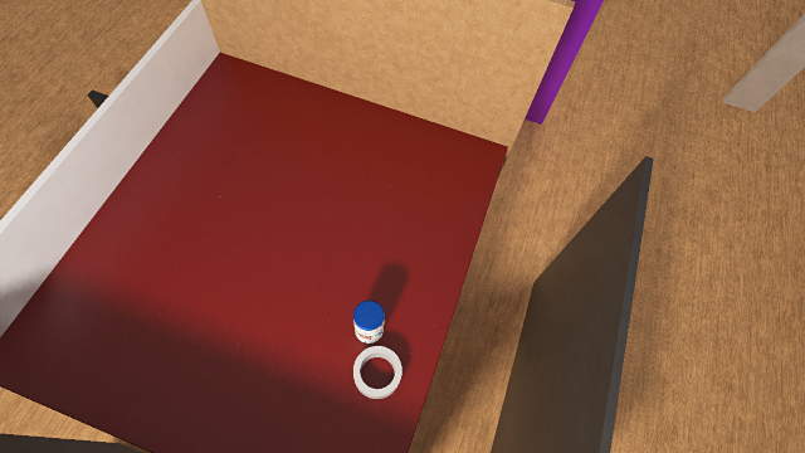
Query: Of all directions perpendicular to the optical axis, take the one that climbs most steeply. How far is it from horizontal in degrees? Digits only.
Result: 27
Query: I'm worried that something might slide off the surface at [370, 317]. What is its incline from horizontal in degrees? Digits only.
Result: 0
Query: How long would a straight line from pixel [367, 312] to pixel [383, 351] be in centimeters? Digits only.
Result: 10
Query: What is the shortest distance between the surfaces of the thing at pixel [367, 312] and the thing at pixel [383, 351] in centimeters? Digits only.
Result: 2
